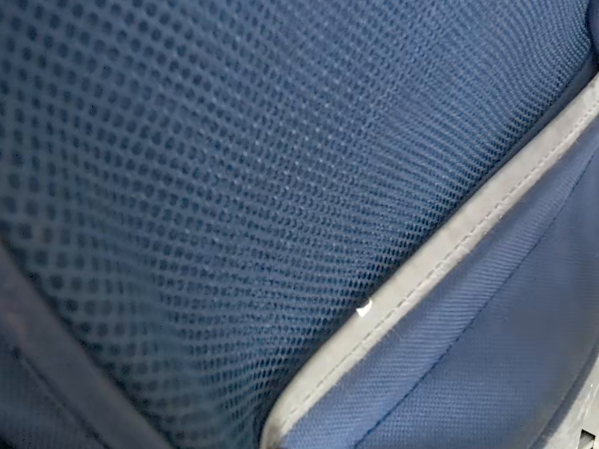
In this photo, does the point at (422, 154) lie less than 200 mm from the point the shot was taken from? yes
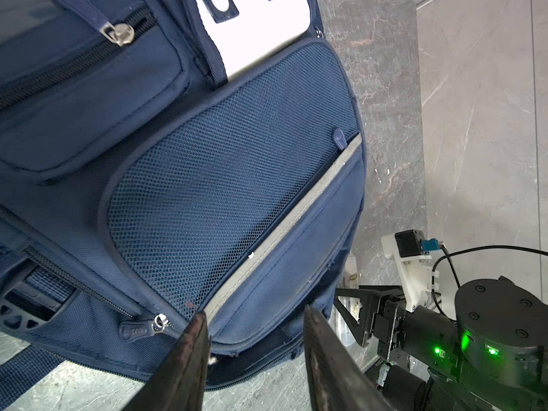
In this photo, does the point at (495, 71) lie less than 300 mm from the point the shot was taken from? no
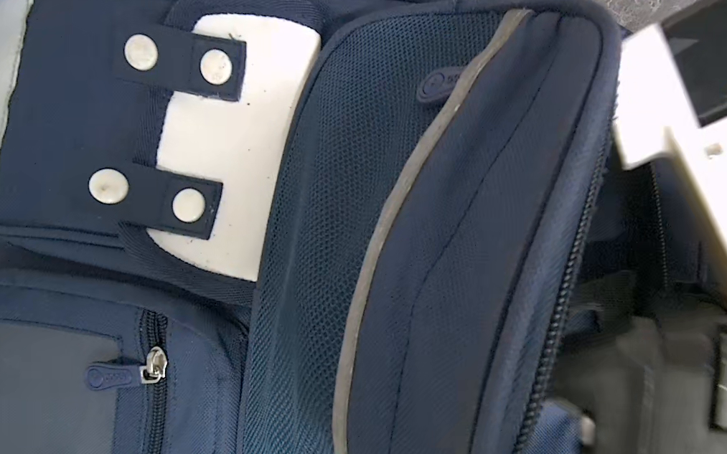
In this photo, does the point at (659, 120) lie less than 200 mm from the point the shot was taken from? yes
